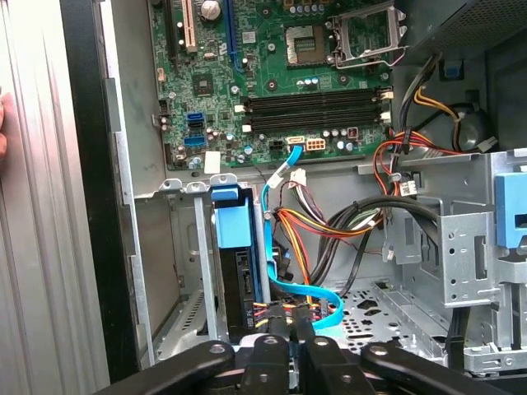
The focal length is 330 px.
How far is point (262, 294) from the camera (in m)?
0.226
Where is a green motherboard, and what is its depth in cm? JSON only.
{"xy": [248, 78], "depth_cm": 34.5}
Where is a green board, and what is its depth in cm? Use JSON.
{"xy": [200, 86], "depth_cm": 34.3}
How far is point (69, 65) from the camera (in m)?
0.189
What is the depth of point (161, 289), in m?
0.298
